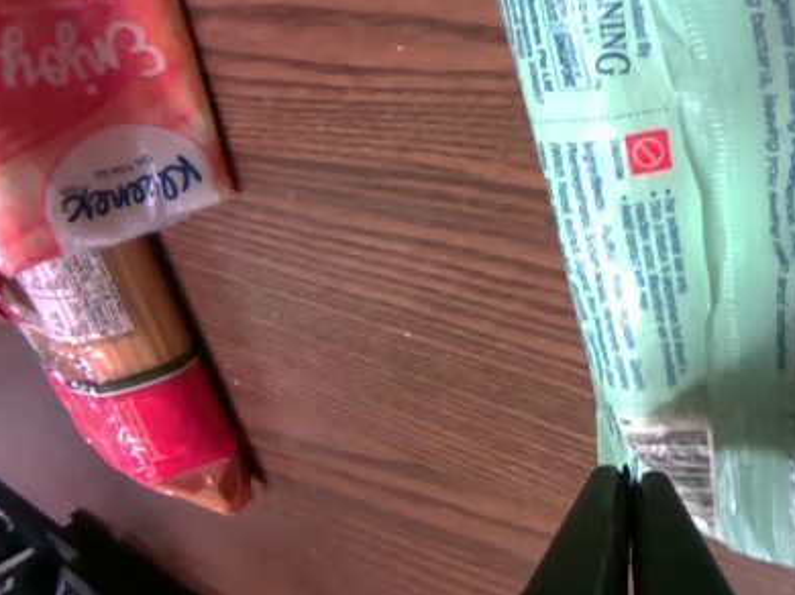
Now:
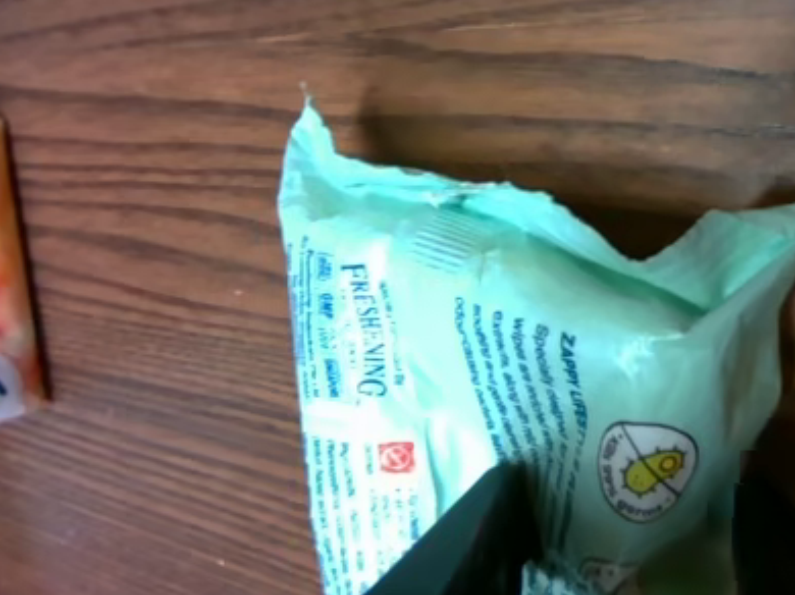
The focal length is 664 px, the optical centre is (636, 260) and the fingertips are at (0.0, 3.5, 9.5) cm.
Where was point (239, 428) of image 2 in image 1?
[412, 199]
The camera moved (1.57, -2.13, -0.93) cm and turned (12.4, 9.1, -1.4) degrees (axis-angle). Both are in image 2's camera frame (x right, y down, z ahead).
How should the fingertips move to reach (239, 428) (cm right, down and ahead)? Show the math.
Match in image 1: (412, 199)
Lens distortion: small
Without the rotation = (412, 199) rotated by (-12.4, -9.1, 1.4) degrees = (286, 337)
Disparity in y = 337 − 428 = -91 px
Pixels from centre = 337 − 260 = 77 px
Depth = (focal length × move down − pixels from centre × move ahead) ÷ disparity = (664 × (-2.13) − 77 × (-0.93)) ÷ (-91) = (-1414.32 − (-71.61)) ÷ (-91) = -1342.71 ÷ (-91) = 14.8 cm
Right of the camera = (x − centre x) × depth ÷ focal length = (239 − 636) × 14.8 ÷ 664 = -8.8 cm
Down from the camera = (y − centre y) × depth ÷ focal length = (428 − 260) × 14.8 ÷ 664 = 3.7 cm
From the fingertips = (right, down, depth) − fingertips = (-8.8, 3.7, 14.8) − (0.0, 3.5, 9.5) = (-8.8, 0.2, 5.3) cm
Between the fingers? no
